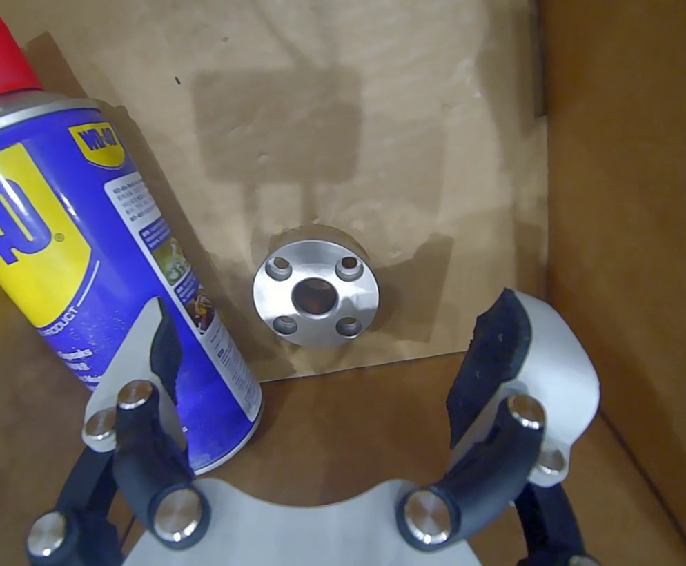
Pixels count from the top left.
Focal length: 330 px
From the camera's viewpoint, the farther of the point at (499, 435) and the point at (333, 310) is the point at (333, 310).
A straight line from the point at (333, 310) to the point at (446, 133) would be 86 millimeters long.
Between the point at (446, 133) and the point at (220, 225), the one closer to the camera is the point at (446, 133).
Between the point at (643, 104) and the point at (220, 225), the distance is 152 millimeters.
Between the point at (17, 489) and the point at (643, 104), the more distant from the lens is the point at (17, 489).
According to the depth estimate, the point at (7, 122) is 84 millimeters from the camera.
